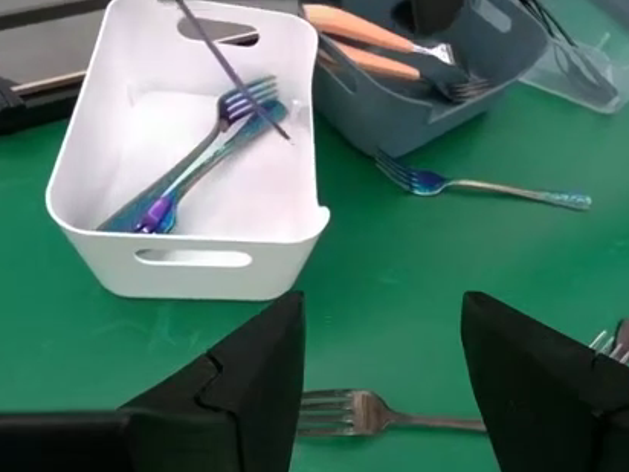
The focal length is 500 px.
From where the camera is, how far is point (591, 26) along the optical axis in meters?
0.579

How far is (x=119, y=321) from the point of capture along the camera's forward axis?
29.8cm

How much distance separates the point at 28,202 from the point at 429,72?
1.098ft

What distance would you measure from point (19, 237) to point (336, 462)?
0.236 m

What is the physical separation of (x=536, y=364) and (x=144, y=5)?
347 millimetres

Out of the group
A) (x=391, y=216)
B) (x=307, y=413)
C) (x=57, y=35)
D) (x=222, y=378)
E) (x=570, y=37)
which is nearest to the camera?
(x=222, y=378)

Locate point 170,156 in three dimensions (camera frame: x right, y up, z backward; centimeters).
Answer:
(-10.1, 5.6, -35.3)

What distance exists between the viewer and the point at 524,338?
0.079m

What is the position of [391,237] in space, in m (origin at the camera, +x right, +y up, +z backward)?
(0.058, -0.001, -0.367)

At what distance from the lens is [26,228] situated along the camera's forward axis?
320 millimetres

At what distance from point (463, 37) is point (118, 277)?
38.5cm

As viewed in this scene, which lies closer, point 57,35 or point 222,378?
point 222,378

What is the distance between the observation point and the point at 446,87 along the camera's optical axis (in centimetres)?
44.8

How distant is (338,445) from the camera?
0.280 metres

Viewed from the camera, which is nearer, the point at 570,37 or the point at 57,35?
the point at 570,37

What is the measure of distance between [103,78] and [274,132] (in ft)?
0.412

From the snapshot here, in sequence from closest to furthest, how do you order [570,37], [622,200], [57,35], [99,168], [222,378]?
[222,378], [99,168], [622,200], [570,37], [57,35]

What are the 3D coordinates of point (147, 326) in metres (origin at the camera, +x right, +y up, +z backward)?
(-0.099, -0.053, -0.299)

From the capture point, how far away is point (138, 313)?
11.90 inches

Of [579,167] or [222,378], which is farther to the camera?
[579,167]

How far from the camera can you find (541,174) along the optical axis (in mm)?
434

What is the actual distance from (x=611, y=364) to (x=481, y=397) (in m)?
0.029

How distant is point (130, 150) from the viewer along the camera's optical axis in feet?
1.149
